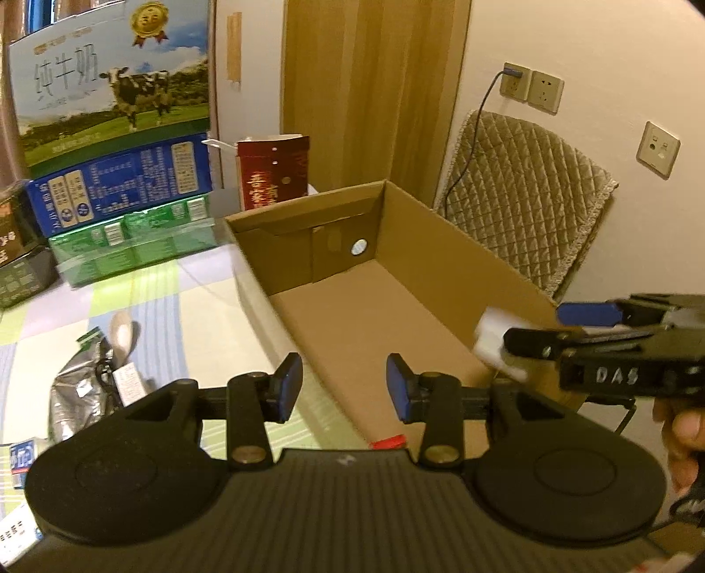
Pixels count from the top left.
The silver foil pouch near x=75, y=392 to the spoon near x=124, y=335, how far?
Straight line: 10.4 cm.
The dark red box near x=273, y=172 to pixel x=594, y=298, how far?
Straight line: 72.8 cm.
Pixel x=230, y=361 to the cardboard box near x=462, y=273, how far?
Straight line: 27.2 cm.
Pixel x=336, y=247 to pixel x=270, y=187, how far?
Straight line: 12.8 cm.
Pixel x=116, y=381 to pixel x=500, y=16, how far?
Straight line: 101.0 cm.
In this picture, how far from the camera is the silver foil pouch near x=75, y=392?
Depth: 23.5 cm.
